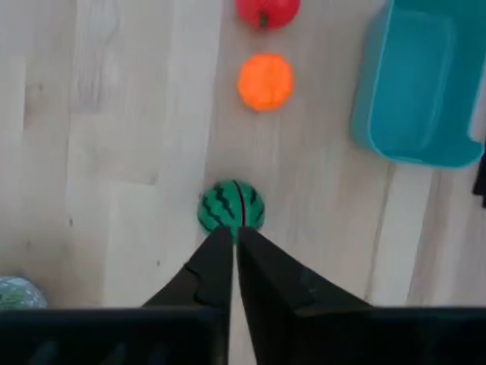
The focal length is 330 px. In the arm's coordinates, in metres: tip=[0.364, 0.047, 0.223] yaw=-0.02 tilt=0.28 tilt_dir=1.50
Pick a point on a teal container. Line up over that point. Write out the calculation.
Teal container: pixel (429, 34)
Going straight down, the gripper lands at: (216, 192)
Error right in the image ≈ 0.211 m
Error up in the image ≈ 0.150 m
Image right, in the arm's axes = (cos(yaw), sin(yaw)) = (cos(-0.02), sin(-0.02)) = (1.000, -0.020)
Image up, in the arm's axes = (-sin(yaw), cos(yaw)) = (0.020, 1.000)
Move = error right × image right + error up × image up = 0.211 × (1.000, -0.020) + 0.150 × (0.020, 1.000) = (0.214, 0.146) m
Goal = tip + move = (0.364, 0.047) + (0.214, 0.146) = (0.578, 0.193) m
Length of the move = √(0.214² + 0.146²) = 0.259 m
Lined up before the move (within 0.02 m)? 0.259 ≥ 0.02, so no
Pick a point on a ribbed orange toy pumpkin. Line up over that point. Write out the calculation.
Ribbed orange toy pumpkin: pixel (265, 82)
Going straight down, the gripper lands at: (216, 192)
Error right in the image ≈ 0.044 m
Error up in the image ≈ 0.097 m
Image right, in the arm's axes = (cos(yaw), sin(yaw)) = (cos(-0.02), sin(-0.02)) = (1.000, -0.020)
Image up, in the arm's axes = (-sin(yaw), cos(yaw)) = (0.020, 1.000)
Move = error right × image right + error up × image up = 0.044 × (1.000, -0.020) + 0.097 × (0.020, 1.000) = (0.046, 0.096) m
Goal = tip + move = (0.364, 0.047) + (0.046, 0.096) = (0.410, 0.143) m
Length of the move = √(0.046² + 0.096²) = 0.106 m
Lined up before the move (within 0.02 m)? 0.106 ≥ 0.02, so no
